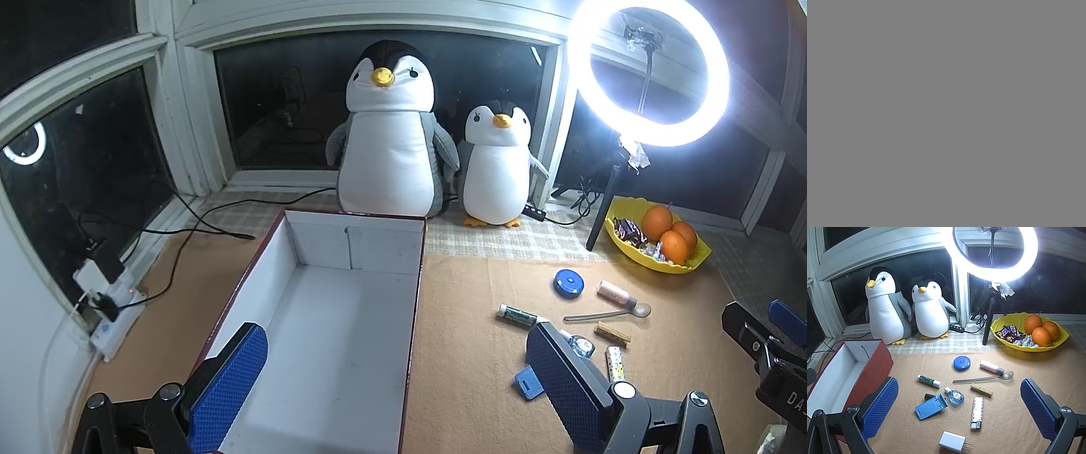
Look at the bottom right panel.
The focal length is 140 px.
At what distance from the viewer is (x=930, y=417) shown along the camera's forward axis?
11.98 inches

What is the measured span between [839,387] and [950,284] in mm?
566

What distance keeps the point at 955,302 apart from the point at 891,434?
19.13 inches

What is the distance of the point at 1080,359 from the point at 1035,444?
1.151 feet

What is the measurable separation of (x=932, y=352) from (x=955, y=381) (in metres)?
0.146

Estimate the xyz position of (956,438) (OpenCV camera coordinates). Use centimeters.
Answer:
(1.6, 19.3, 23.9)

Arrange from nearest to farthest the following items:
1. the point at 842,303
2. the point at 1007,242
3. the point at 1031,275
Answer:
1. the point at 1007,242
2. the point at 1031,275
3. the point at 842,303

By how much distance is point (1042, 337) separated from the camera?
391mm

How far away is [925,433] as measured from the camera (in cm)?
27.3

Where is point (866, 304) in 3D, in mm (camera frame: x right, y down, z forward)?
(-395, -170, 620)

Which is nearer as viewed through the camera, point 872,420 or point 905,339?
point 872,420

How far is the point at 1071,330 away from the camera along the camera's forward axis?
0.472 meters

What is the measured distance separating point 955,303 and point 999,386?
1.140ft

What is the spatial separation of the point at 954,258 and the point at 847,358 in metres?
0.501

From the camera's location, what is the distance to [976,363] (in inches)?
16.53

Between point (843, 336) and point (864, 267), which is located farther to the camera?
point (843, 336)

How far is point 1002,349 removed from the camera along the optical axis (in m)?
0.453

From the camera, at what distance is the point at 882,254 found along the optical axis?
0.422 metres

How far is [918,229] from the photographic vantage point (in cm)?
36.0

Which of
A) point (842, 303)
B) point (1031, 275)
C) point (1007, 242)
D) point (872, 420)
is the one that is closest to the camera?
point (872, 420)

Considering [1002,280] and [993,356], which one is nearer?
[1002,280]

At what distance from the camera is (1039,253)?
402mm

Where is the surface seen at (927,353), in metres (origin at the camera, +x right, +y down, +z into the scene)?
(-0.065, 0.044, 0.483)
